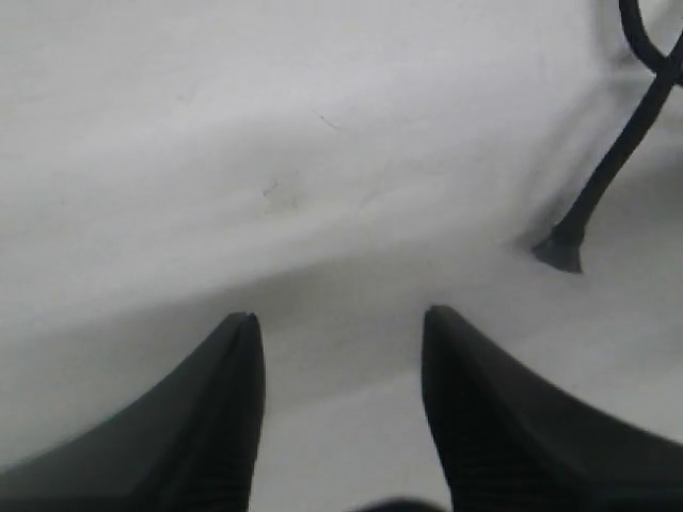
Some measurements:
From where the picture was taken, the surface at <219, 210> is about 8.3 inches away.
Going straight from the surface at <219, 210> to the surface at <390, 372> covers 4.0 inches.
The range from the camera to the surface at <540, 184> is 8.8 inches.
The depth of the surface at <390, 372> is 9.0 inches.
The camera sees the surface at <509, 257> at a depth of 9.0 inches.
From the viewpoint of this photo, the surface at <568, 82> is 8.6 inches away.
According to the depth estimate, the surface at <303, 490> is 9.2 inches from the camera.
